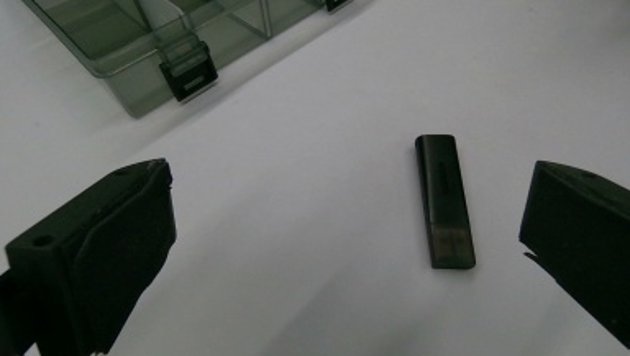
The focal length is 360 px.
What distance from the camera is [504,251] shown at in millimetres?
141

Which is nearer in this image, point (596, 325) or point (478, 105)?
point (596, 325)

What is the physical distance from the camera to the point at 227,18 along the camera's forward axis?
7.60 inches

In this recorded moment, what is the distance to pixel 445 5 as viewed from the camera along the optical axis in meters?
0.238

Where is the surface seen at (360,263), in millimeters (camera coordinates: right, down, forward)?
(18, 34, 142)

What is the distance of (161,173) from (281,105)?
0.115 metres

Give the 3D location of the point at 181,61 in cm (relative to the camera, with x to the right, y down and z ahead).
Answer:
(-6.8, -5.9, 18.1)

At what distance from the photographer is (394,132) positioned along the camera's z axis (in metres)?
0.179

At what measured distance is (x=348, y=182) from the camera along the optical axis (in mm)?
164

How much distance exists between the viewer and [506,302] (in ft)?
0.427

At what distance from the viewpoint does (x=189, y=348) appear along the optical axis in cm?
12.9

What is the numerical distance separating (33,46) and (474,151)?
0.286 meters

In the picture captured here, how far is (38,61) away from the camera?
0.758ft

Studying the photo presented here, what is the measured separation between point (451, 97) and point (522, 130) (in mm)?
39

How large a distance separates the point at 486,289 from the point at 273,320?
81 mm

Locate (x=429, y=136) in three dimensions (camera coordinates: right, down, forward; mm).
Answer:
(53, -19, 164)

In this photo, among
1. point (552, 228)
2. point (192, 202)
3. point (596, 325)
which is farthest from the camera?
point (192, 202)

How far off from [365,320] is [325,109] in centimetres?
10.8

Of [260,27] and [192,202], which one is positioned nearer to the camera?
[192,202]

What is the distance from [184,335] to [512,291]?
0.123 metres

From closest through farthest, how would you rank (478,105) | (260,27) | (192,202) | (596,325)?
1. (596,325)
2. (192,202)
3. (478,105)
4. (260,27)

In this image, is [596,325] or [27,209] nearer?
[596,325]

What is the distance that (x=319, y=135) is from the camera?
0.181 meters
